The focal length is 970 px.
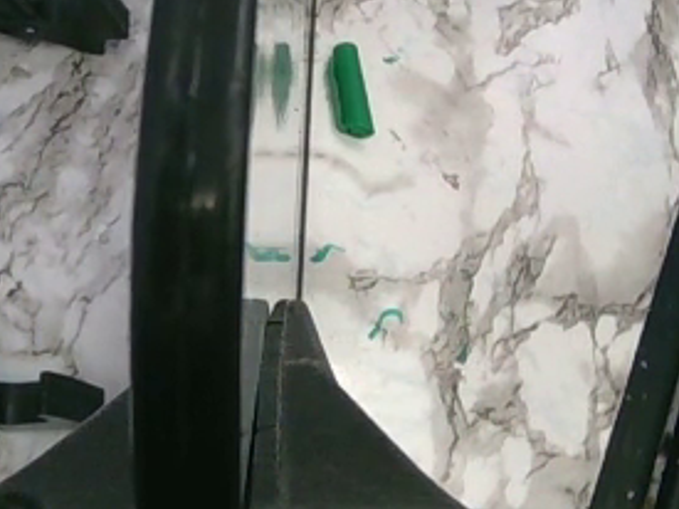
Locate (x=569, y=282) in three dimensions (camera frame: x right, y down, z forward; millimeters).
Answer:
(99, 12, 428)

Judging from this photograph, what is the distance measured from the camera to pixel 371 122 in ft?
1.316

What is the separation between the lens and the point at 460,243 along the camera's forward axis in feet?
1.342

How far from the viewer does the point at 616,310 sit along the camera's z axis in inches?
17.12

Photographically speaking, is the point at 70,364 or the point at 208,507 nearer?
the point at 208,507

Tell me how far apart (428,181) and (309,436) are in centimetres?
32.4

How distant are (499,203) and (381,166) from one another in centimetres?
5.8

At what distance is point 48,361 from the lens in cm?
31.7

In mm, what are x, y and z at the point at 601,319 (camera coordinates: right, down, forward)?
(113, 28, 429)

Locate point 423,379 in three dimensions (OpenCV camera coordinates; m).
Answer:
(0.032, 0.048, 0.378)

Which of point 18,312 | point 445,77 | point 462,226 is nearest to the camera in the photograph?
point 18,312

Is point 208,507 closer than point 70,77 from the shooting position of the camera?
Yes

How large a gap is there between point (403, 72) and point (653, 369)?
170 millimetres

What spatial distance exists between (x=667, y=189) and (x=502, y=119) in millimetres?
96

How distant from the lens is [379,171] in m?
0.404

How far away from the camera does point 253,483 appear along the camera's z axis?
0.083m

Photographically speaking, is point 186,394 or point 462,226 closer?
point 186,394

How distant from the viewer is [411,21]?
44.2 centimetres

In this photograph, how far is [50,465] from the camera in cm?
8.6

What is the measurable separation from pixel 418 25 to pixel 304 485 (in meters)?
0.384

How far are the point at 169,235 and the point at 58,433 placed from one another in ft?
0.859

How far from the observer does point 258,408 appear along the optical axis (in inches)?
4.03

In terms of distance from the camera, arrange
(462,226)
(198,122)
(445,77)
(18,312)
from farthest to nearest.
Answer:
1. (445,77)
2. (462,226)
3. (18,312)
4. (198,122)
